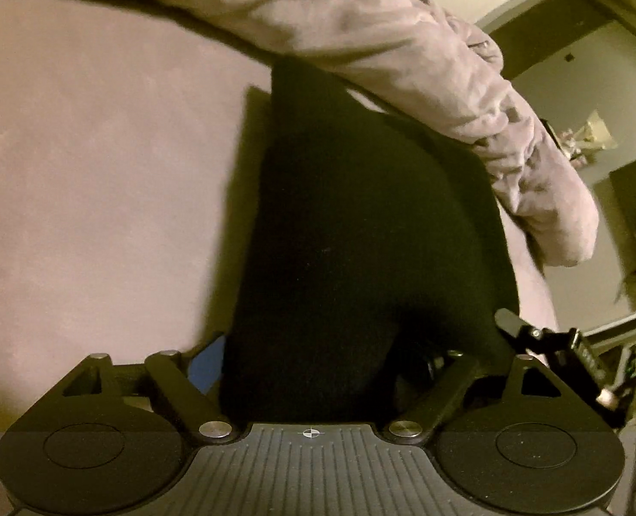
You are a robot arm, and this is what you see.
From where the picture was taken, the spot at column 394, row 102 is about 371 mm away.
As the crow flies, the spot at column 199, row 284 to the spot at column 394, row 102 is 338 mm.
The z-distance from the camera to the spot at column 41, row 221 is 119 mm.
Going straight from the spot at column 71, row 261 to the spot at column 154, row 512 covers 138 mm.
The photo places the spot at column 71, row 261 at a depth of 126 mm.
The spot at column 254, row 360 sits 123 mm from the camera.
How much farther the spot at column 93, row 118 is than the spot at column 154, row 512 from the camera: 118 mm.
